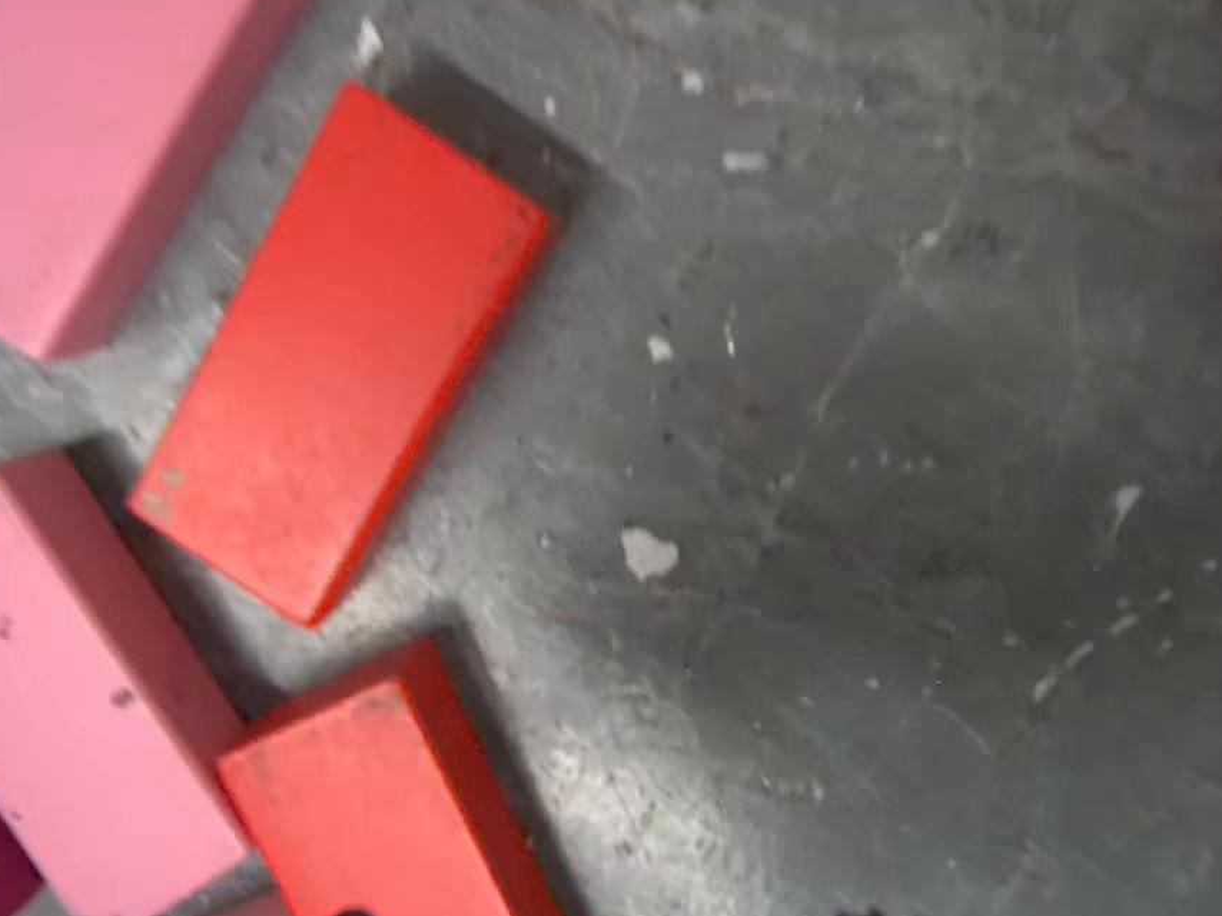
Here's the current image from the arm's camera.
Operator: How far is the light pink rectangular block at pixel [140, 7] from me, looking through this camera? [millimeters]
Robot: 118
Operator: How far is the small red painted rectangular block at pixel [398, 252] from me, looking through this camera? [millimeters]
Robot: 119
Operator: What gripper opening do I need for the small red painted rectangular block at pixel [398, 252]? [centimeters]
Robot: 3.0
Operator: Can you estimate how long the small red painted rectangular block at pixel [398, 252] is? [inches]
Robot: 2.4
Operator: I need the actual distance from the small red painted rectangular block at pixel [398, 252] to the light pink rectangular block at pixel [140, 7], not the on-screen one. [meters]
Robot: 0.042
